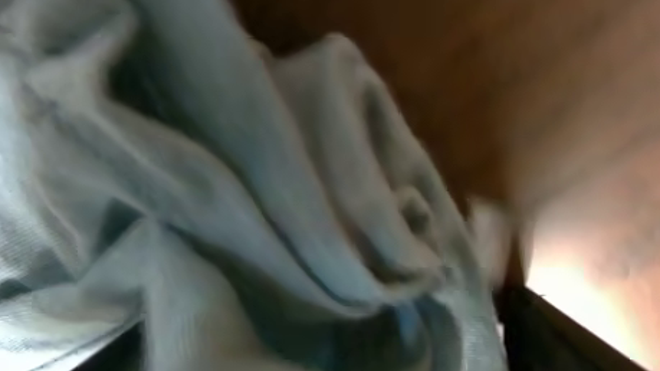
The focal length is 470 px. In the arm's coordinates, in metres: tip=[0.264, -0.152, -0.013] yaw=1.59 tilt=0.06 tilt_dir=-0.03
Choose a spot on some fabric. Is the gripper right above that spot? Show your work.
Fabric: pixel (160, 179)
Spot straight below the gripper: (348, 327)
Offset right in the picture ≈ -0.028 m
Offset up in the picture ≈ 0.040 m
Picture right, in the arm's axes = (cos(yaw), sin(yaw)) = (cos(1.59), sin(1.59)) = (-0.019, 1.000)
Picture up, in the arm's axes = (-sin(yaw), cos(yaw)) = (-1.000, -0.019)
Move = offset right · picture right + offset up · picture up = -0.028 · (-0.019, 1.000) + 0.040 · (-1.000, -0.019) = (-0.039, -0.029) m
New position = tip + move = (0.264, -0.152) + (-0.039, -0.029) = (0.225, -0.181) m
Length of the move = √((-0.039)² + (-0.029)²) = 0.049 m
Lined up (within 0.02 m)? 0.049 ≥ 0.02, so no
